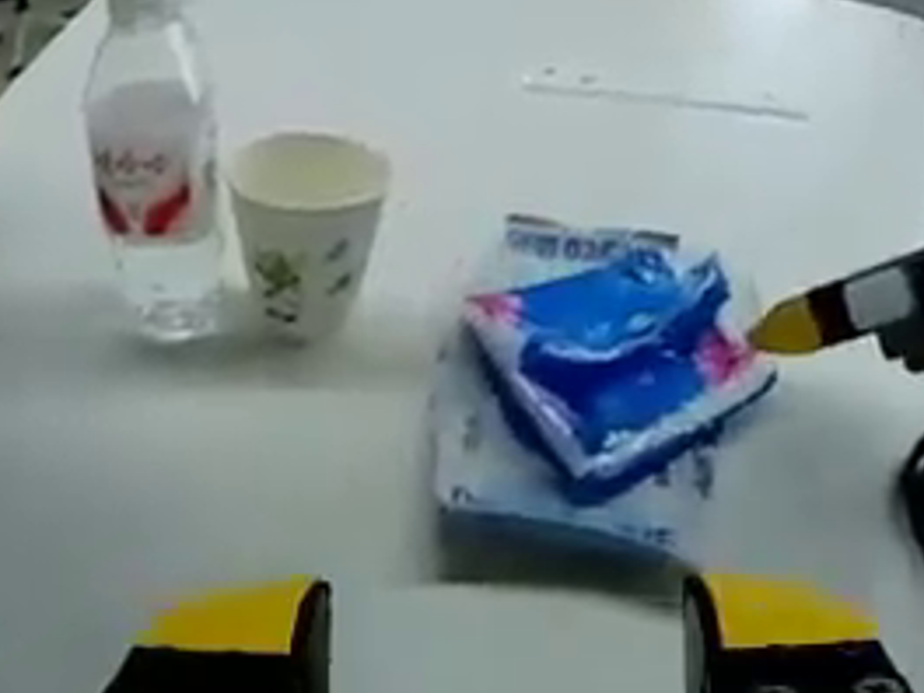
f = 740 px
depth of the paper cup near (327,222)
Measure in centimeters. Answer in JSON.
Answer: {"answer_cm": 29.5}
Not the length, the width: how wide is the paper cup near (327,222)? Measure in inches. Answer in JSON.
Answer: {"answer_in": 2.3}
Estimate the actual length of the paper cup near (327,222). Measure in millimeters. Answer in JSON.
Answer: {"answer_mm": 92}
